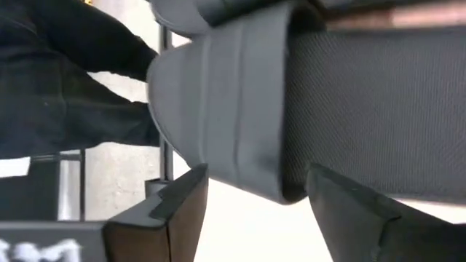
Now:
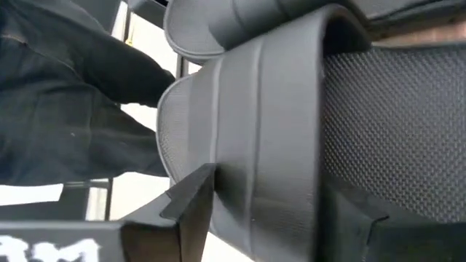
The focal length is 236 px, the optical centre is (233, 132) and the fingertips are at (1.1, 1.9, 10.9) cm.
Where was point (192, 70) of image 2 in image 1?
[177, 42]
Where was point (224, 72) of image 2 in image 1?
[212, 52]
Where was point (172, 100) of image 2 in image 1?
[162, 75]
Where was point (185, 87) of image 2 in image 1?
[174, 63]
